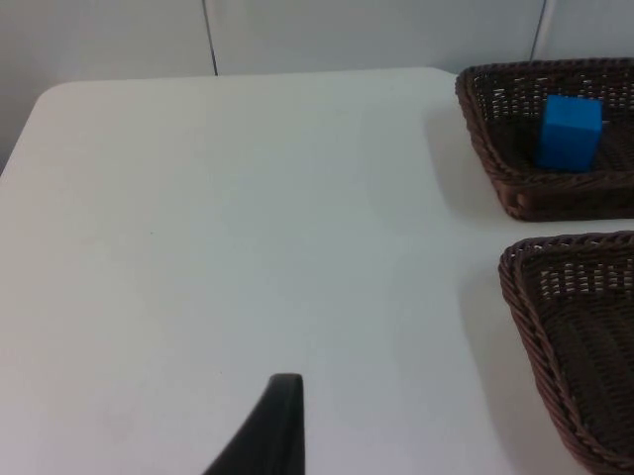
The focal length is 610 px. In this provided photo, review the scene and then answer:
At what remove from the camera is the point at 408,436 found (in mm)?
427

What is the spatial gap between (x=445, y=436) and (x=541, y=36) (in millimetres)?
535

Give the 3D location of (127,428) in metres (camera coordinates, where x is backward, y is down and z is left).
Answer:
(-0.436, 0.128, 0.138)

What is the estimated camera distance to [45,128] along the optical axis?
27.20 inches

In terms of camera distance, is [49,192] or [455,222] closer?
[455,222]

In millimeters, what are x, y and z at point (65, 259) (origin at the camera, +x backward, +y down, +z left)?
(-550, 10, 229)

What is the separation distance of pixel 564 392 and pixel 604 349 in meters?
0.101

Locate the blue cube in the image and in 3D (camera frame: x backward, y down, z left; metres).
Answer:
(572, 132), at (-0.563, -0.107, -0.230)

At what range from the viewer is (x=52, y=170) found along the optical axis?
2.094ft

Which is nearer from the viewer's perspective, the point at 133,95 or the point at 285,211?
the point at 285,211

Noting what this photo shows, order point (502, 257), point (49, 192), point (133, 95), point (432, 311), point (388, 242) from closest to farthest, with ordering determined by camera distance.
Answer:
point (502, 257) < point (432, 311) < point (388, 242) < point (49, 192) < point (133, 95)

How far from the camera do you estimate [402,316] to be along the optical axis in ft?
1.641

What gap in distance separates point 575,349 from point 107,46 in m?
0.600

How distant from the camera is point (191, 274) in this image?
536mm

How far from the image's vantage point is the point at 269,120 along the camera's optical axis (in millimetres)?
697

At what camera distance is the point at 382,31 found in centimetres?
72.9

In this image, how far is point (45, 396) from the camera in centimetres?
45.4

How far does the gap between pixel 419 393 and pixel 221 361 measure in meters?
0.153
